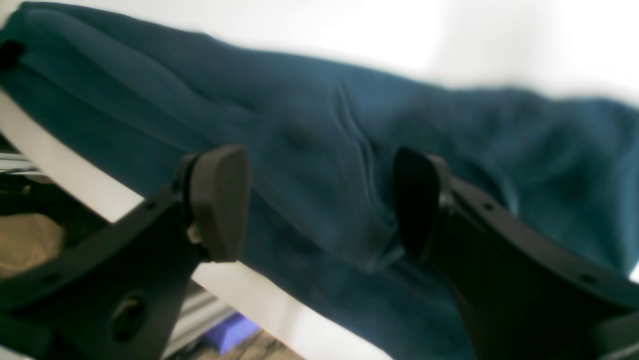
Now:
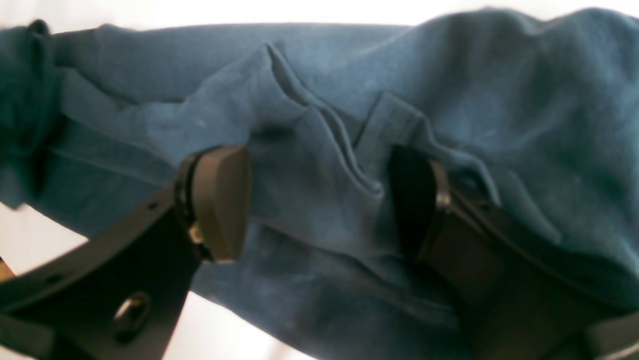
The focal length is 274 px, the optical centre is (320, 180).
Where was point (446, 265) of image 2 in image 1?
on the gripper
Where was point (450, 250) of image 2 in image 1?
on the gripper
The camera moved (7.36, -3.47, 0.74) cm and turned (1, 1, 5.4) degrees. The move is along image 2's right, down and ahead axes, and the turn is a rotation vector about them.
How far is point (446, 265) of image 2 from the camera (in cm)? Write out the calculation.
In image 1: it moves with the camera, so can't triangulate
Depth ≈ 7.8 cm
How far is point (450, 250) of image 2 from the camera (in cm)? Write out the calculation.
In image 1: it moves with the camera, so can't triangulate
Depth ≈ 7.6 cm
